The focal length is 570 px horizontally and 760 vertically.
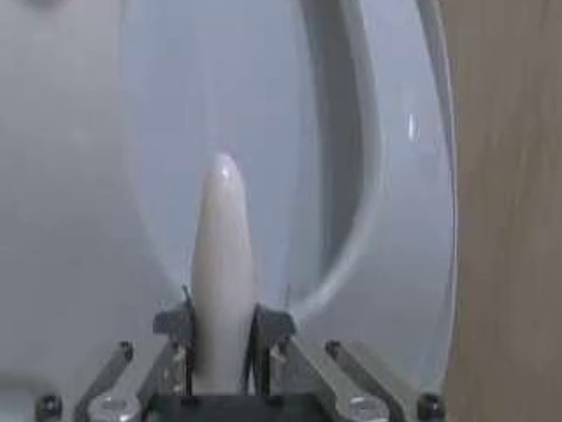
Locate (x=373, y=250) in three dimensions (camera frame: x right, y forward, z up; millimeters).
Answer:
(62, 411, -20)

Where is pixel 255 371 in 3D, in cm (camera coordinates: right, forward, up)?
(-0.9, 18.3, -3.8)

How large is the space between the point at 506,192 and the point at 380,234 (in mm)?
390

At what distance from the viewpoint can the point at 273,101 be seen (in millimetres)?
436

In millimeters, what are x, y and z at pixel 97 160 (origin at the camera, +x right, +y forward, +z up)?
(-94, 283, 19)

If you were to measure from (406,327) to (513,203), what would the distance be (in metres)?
0.36

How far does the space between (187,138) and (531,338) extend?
0.49m

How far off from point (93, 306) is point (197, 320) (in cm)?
13.0

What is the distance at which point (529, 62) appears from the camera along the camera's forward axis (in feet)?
2.44

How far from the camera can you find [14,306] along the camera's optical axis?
274 mm

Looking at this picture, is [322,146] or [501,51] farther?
[501,51]

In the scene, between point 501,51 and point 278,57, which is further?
point 501,51

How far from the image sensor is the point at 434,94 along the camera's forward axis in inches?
18.61

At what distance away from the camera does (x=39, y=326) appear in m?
0.28

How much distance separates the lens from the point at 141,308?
31.2cm

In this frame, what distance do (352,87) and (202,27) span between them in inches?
4.56

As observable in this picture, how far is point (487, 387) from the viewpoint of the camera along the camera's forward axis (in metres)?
0.73

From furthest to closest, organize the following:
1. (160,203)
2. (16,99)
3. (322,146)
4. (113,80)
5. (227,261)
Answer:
(322,146), (160,203), (113,80), (16,99), (227,261)

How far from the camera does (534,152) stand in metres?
0.72

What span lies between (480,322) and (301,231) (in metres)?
0.40

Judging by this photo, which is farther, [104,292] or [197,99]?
[197,99]

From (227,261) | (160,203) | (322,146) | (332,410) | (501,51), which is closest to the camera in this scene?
(332,410)

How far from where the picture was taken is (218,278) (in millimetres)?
191
